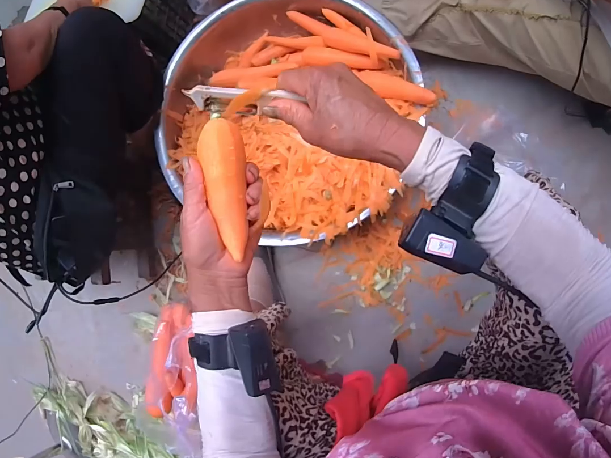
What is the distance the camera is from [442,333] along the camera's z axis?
711 mm

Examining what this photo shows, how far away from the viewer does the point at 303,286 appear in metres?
0.780

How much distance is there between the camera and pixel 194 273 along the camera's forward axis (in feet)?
1.028

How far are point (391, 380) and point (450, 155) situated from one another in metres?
0.386

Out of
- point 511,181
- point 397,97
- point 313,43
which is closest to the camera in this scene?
point 511,181

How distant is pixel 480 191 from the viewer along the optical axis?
235mm

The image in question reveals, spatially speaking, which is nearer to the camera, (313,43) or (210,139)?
(210,139)

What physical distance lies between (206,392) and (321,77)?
0.308 metres

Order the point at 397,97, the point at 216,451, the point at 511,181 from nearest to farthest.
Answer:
1. the point at 511,181
2. the point at 216,451
3. the point at 397,97

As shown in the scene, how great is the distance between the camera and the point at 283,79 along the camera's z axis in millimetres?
279

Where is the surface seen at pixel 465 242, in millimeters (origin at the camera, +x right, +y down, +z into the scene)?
(125, 11, 251)

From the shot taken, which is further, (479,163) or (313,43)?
(313,43)

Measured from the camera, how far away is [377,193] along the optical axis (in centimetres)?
59.1

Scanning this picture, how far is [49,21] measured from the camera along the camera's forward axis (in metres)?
0.370

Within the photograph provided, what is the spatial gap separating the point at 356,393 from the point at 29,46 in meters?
0.718

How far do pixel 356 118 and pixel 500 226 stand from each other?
140 mm

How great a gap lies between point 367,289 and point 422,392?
1.332 feet

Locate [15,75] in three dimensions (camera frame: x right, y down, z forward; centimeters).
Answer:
(-41.1, -22.7, 33.6)

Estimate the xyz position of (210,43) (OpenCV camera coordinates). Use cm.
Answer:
(-21.0, -44.0, 71.6)

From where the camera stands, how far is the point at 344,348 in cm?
75.2

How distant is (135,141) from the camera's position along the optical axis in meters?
0.861

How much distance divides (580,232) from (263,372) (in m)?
0.291

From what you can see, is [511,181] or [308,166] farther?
[308,166]
